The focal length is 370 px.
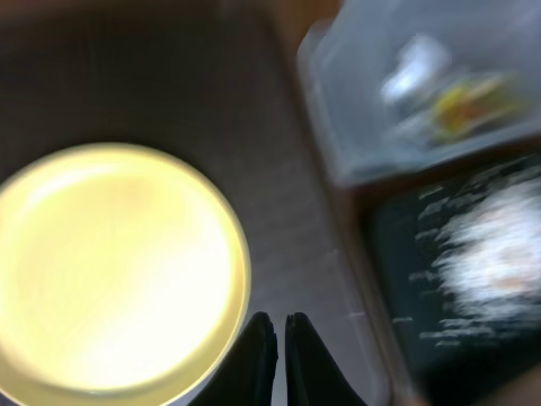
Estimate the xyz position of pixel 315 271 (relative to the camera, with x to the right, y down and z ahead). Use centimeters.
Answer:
(3.9, 6.0, 32.0)

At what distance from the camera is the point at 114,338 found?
272mm

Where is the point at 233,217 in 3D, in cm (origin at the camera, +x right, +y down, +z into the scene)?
(-3.0, 1.2, 29.8)

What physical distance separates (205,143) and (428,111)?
191mm

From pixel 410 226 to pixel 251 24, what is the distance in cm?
23.4

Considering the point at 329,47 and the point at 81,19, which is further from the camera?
the point at 329,47

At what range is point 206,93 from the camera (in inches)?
12.08

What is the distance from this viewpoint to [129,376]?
0.273 m

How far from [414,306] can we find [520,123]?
0.232 meters

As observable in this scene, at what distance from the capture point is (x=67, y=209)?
270mm

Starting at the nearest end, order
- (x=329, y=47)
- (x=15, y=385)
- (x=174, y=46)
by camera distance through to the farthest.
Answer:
(x=15, y=385), (x=174, y=46), (x=329, y=47)

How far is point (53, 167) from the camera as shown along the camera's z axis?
0.266 m

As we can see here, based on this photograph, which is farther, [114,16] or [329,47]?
[329,47]

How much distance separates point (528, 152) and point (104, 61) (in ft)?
1.401

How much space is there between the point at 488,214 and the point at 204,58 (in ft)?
1.033

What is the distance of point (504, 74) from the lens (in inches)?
15.37

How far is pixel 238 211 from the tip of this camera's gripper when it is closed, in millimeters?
214

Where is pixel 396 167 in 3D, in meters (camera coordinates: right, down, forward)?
(0.119, -0.034, 0.345)

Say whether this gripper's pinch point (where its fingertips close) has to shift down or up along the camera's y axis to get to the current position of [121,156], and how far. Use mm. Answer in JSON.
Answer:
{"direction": "up", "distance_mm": 70}

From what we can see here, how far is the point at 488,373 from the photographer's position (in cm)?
32.7

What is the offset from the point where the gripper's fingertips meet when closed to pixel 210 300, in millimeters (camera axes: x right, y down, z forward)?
(-48, 44, 197)

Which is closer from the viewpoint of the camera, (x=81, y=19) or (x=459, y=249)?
(x=81, y=19)

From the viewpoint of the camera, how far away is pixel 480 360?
34.6cm

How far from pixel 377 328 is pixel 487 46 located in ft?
1.045

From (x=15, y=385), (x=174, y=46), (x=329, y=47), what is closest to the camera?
(x=15, y=385)

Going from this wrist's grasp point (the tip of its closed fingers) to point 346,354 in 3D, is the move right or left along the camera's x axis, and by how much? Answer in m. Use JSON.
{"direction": "right", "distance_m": 0.067}

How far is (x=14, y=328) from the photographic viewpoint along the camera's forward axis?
25.6cm
